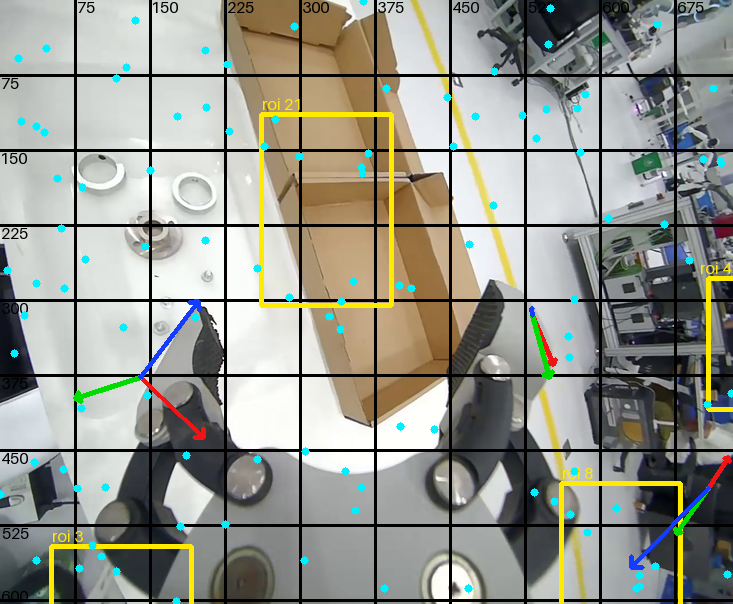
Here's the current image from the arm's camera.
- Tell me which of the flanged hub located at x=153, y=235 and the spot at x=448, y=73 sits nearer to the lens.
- The flanged hub located at x=153, y=235.
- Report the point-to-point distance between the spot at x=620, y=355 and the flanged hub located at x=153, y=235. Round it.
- 3.55 metres.
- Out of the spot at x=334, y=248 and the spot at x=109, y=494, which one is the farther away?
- The spot at x=334, y=248.
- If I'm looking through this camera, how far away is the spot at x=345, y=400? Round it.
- 0.36 metres.
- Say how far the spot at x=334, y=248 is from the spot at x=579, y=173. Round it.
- 3.96 metres.
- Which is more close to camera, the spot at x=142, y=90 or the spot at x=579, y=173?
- The spot at x=142, y=90.
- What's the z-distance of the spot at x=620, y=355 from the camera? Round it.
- 2.42 metres.
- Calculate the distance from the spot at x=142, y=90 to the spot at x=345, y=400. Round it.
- 0.47 metres.
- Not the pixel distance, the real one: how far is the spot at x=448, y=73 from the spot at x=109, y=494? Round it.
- 2.74 metres.
